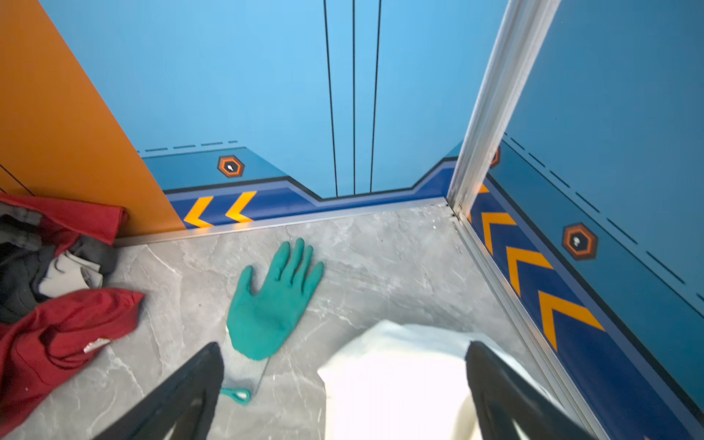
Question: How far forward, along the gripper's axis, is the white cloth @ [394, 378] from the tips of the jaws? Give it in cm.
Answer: Approx. 7.0 centimetres.

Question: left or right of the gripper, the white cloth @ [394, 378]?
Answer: It's right for the white cloth @ [394, 378].

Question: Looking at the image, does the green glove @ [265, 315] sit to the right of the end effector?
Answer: Nope

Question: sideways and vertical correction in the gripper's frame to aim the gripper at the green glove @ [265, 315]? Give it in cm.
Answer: The gripper should go 10.8 centimetres to the left and 18.8 centimetres down.

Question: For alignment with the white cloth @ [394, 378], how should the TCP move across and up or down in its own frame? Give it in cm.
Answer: To center the white cloth @ [394, 378] on the tool axis, the gripper moves 4.6 centimetres to the right and 13.1 centimetres down.

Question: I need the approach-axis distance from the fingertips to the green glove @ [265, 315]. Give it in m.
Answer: About 0.188 metres, forward only.

